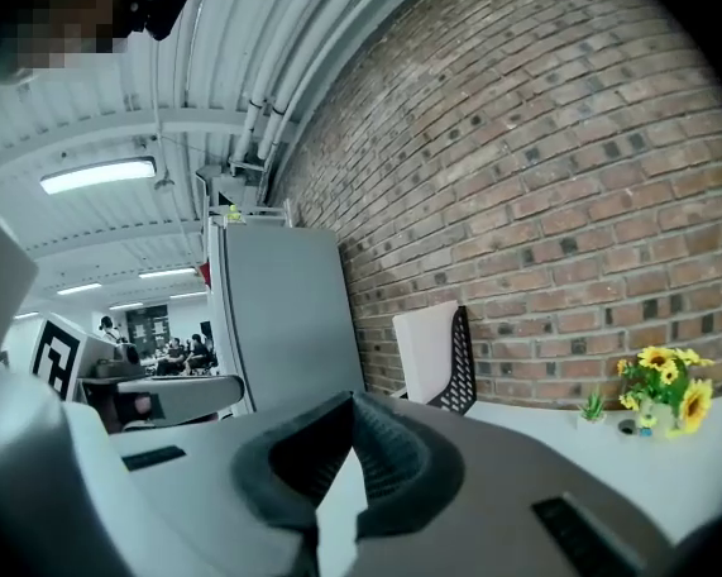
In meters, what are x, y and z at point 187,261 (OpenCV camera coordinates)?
(-3.477, -0.602, 3.018)

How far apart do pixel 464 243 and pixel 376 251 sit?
370 mm

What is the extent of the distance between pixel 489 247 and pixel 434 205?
21.9 cm

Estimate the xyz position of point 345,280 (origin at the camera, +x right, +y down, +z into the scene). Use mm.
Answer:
(-79, -43, 986)

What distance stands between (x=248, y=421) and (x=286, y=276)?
2.306 ft

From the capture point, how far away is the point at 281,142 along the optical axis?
1.43 m

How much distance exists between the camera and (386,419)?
0.08 metres

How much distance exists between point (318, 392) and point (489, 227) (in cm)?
81.5

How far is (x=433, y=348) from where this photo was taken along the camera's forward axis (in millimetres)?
423

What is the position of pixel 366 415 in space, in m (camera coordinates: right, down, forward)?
(0.003, 0.067, 0.088)

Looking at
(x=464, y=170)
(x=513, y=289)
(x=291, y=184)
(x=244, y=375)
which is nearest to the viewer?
(x=513, y=289)

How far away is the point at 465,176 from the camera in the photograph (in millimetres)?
477

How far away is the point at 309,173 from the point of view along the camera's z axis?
3.903ft

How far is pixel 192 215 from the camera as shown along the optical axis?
211.2 cm

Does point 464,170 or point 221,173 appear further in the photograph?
point 221,173

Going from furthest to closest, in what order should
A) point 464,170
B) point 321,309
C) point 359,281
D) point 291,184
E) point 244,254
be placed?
point 291,184, point 359,281, point 321,309, point 244,254, point 464,170

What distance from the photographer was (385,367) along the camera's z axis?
81.9 cm

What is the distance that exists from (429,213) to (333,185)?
25.01 inches

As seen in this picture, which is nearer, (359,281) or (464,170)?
(464,170)

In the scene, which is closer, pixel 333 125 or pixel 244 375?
pixel 244 375

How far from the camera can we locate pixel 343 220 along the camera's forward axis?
0.95 meters

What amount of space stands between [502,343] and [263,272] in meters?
0.81

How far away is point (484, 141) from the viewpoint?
40.8 centimetres
